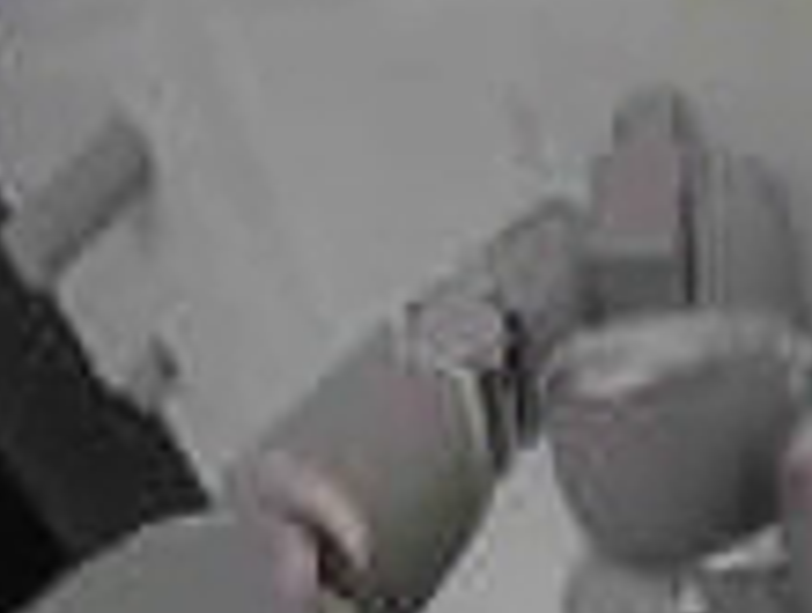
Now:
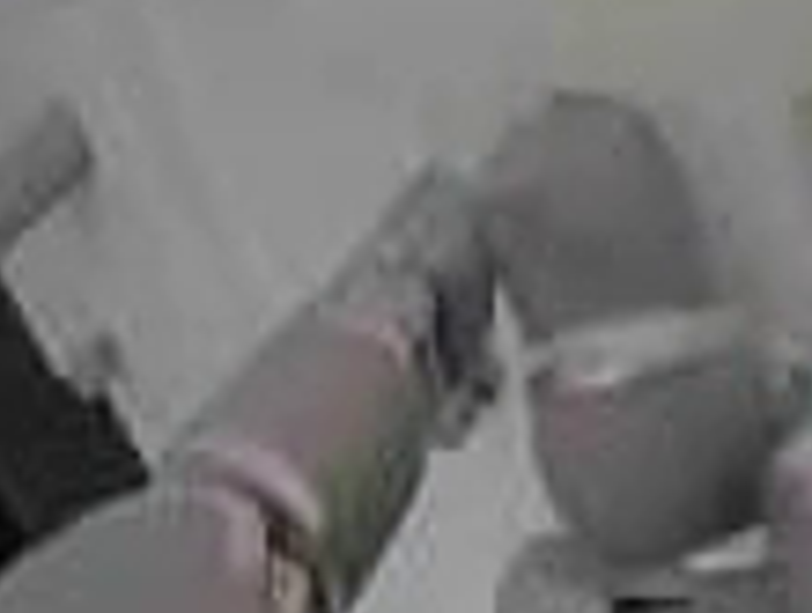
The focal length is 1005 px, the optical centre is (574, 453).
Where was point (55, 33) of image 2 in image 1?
[117, 47]
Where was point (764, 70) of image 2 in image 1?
out of view
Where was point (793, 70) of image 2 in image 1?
out of view
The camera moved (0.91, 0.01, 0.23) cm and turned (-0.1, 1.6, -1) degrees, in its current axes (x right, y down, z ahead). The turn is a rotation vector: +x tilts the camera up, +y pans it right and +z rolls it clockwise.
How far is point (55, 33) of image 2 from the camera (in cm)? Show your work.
In image 1: (117, 47)
Lens distortion: too large to triangulate
Depth by eye: about 20.2 cm
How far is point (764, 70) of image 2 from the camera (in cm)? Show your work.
In image 1: out of view, so can't triangulate
Depth by eye: about 11.7 cm
